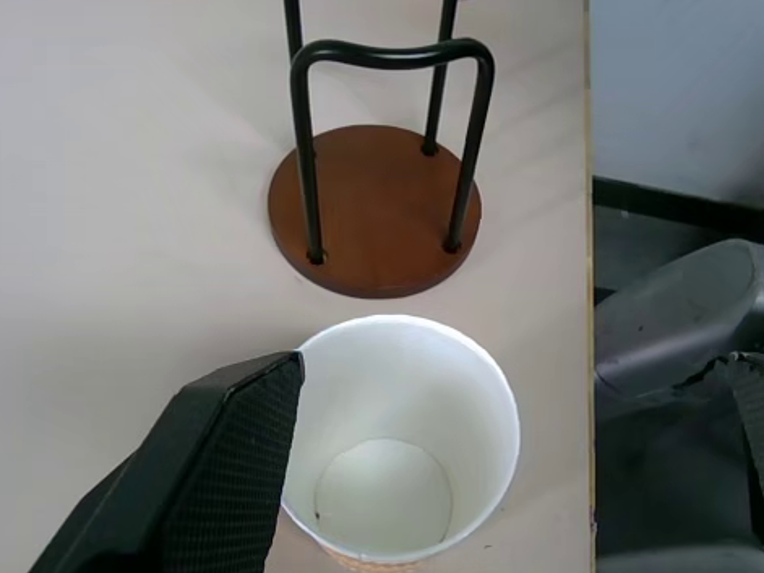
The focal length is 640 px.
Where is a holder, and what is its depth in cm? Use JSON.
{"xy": [377, 242], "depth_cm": 29.8}
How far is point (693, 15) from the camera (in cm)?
87.1
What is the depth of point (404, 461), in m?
0.254
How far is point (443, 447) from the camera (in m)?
0.239
